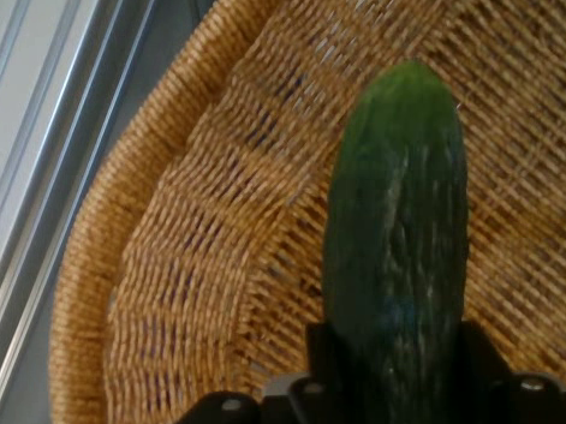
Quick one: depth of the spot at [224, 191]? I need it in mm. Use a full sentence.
The distance between the lens and the spot at [224, 191] is 280 mm.
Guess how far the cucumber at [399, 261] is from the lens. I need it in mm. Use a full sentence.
The depth at the cucumber at [399, 261] is 159 mm.
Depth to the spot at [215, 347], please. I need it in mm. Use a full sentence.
Relative to the camera, the spot at [215, 347] sits at a depth of 287 mm.
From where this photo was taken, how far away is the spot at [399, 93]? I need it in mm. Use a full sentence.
Looking through the camera, the spot at [399, 93] is about 164 mm away.
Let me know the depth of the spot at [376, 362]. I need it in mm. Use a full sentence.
Measured from the camera, the spot at [376, 362] is 162 mm away.
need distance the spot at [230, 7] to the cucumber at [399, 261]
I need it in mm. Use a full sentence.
Measured point to point, the spot at [230, 7] and the cucumber at [399, 261] are 132 mm apart.
